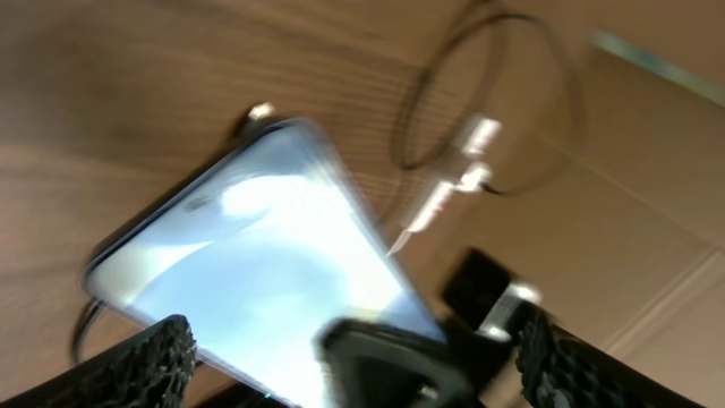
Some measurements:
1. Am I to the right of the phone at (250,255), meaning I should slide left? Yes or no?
yes
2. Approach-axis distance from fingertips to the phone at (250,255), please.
about 29 millimetres
